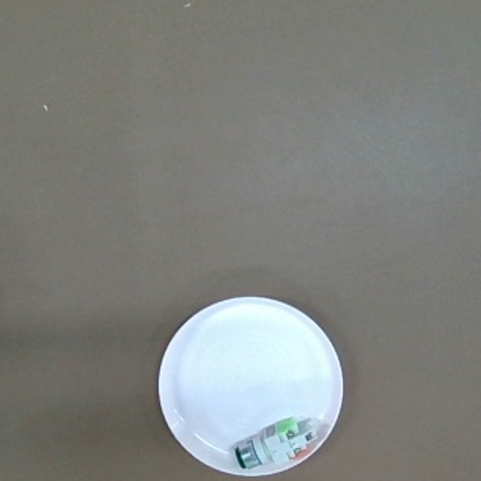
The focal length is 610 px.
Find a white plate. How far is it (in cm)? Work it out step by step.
Location: (250, 363)
Endpoints: (159, 386), (341, 386)
Apparent span = 341 - 159 = 182 px
True span ~ 18.4 cm
Depth = focal length * true span / apparent span = 610 * 18.4 / 182 = 61.7 cm
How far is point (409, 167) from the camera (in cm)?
59.0
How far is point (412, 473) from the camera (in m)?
0.637
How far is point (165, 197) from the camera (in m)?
0.600
